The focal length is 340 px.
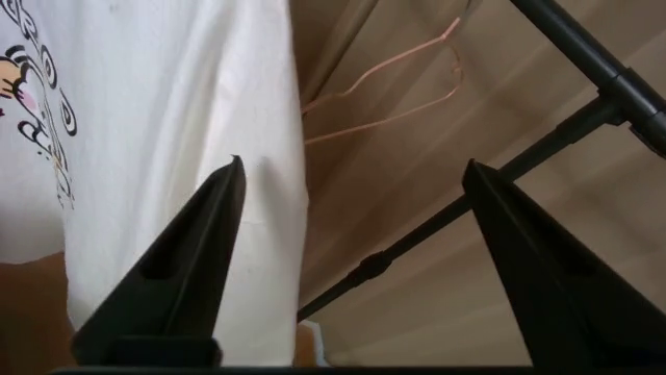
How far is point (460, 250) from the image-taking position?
2.523 ft

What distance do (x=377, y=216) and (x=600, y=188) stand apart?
504mm

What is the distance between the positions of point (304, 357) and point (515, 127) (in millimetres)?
1049

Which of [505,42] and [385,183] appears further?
[385,183]

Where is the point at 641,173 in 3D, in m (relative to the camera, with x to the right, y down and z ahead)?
(0.471, -0.026, 0.495)

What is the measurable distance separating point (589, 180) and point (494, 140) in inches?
6.60

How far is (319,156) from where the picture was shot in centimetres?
100.4

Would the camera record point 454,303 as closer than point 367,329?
Yes

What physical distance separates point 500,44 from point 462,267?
18.90 inches

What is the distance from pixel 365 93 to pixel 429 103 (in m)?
0.181

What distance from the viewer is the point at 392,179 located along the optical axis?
847mm

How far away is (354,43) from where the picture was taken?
779 mm

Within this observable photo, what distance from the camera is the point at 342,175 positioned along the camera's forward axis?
96.4cm

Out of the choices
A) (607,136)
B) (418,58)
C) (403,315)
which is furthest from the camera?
(403,315)

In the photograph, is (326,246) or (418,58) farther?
(326,246)

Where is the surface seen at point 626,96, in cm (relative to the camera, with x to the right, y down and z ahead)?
(23.8, -7.6, 26.2)

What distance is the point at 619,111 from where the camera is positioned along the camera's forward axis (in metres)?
0.268

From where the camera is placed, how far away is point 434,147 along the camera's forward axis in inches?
28.94

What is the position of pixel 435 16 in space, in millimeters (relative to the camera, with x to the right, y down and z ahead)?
(202, -338, 638)

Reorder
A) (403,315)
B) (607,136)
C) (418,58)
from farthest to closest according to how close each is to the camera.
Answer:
(403,315) > (418,58) > (607,136)

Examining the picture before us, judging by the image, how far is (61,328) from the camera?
2.983 ft

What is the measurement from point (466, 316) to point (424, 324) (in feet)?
0.471

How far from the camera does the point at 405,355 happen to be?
0.991 m
